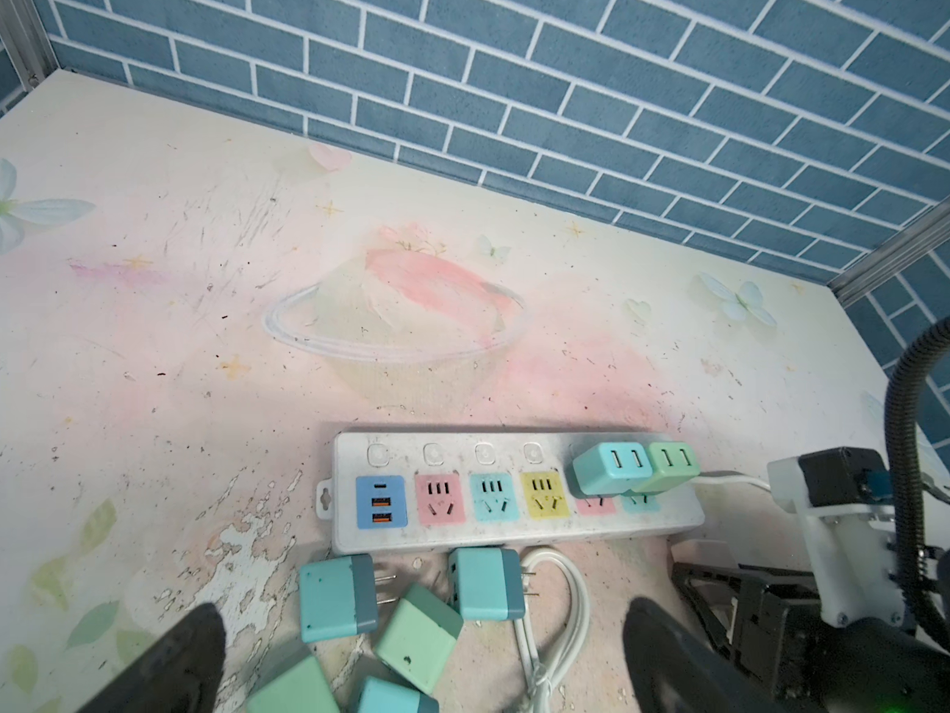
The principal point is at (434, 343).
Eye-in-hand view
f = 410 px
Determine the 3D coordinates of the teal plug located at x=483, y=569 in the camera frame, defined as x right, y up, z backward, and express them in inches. (1.7, -4.8, -11.1)
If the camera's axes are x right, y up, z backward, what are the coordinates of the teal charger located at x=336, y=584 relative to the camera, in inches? (-2.1, -4.7, -10.1)
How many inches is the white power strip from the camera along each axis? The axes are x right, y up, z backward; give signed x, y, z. (-0.2, -2.9, -11.6)
